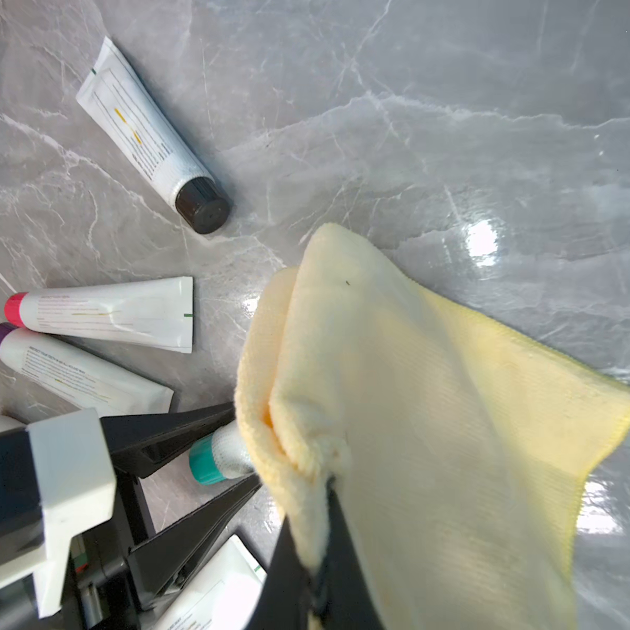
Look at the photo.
Q: How far should the jaws open to grab the black-cap tube near (144,142)? Use centimetres. A rough figure will do. Just the number.
A: 4
Q: How far off is the pink-cap tube near (110,313) from whoever took this picture? Use centimetres. A rough figure will do. Just the number.
A: 25
Q: What depth would a depth sensor at the camera report for the black-cap tube near (144,142)? Use centimetres. A rough figure will do. Just the number.
A: 23
